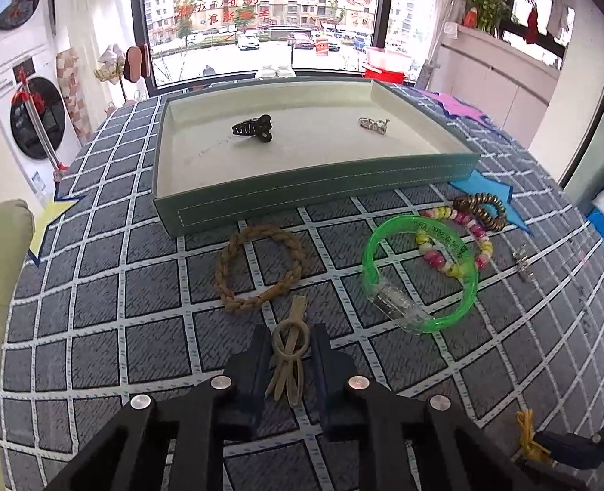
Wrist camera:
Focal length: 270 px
Measured from the camera, the closer of the surface at column 259, row 104 and the surface at column 195, row 60 is the surface at column 259, row 104.
The estimated depth of the surface at column 120, row 85 from the camera is 120.1 cm.
From the viewpoint of this photo, the surface at column 304, row 415 is 10.3 cm away.
In camera coordinates, the surface at column 136, row 362 has a depth of 11.0 cm.
